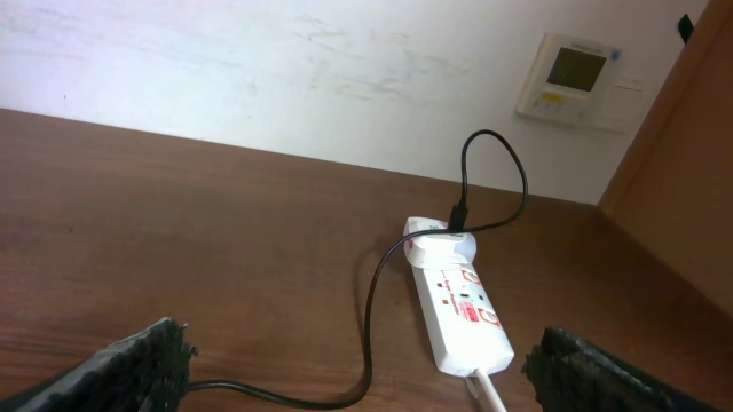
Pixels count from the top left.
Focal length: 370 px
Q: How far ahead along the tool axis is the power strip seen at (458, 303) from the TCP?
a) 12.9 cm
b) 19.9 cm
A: b
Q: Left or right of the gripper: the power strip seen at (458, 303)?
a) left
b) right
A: b
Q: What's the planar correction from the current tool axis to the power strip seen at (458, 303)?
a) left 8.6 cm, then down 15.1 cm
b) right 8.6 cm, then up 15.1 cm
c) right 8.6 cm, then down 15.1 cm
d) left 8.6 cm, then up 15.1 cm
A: c
